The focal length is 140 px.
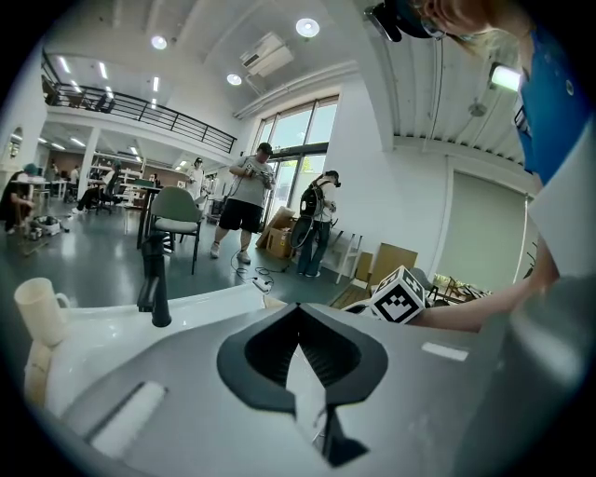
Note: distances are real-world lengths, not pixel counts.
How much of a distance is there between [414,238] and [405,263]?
0.418 m

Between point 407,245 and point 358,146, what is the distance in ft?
6.775

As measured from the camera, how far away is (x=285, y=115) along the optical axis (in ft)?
13.327

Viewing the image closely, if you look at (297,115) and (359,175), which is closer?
(359,175)

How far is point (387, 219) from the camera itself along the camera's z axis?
2.114 meters

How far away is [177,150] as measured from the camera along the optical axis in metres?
4.119

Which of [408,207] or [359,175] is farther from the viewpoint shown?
[359,175]

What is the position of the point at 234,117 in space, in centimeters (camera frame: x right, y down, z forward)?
(-278.1, -518.6, 486.2)

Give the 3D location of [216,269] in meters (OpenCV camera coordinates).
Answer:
(-0.908, 0.398, 1.439)

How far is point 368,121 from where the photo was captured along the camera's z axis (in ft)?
7.378

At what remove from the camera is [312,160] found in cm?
342.9

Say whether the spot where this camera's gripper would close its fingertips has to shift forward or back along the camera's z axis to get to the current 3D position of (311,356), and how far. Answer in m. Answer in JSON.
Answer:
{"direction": "back", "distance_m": 0.025}

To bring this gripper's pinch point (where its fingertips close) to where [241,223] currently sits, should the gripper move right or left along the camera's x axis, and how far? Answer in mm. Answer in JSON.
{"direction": "left", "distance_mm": 766}

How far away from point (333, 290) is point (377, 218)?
1.434 meters

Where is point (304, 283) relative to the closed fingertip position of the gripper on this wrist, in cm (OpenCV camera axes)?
(9.3, 57.1, 161.6)

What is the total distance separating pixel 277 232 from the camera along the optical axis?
254.0 centimetres

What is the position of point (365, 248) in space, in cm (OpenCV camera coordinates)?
(120.5, 24.2, 232.3)

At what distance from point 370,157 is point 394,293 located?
9.425 ft

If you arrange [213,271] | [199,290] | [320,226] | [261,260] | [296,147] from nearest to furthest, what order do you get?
[199,290], [213,271], [320,226], [261,260], [296,147]

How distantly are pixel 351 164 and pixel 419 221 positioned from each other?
160.8 centimetres

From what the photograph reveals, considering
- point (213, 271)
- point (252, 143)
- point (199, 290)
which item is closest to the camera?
point (199, 290)

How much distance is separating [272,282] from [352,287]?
1.366 meters

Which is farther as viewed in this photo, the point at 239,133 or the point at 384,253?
the point at 239,133

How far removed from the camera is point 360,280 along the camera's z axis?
7.413 feet

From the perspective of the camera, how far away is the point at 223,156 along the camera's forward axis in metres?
5.069

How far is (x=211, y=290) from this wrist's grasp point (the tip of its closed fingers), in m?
1.287

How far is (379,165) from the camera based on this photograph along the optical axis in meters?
2.182
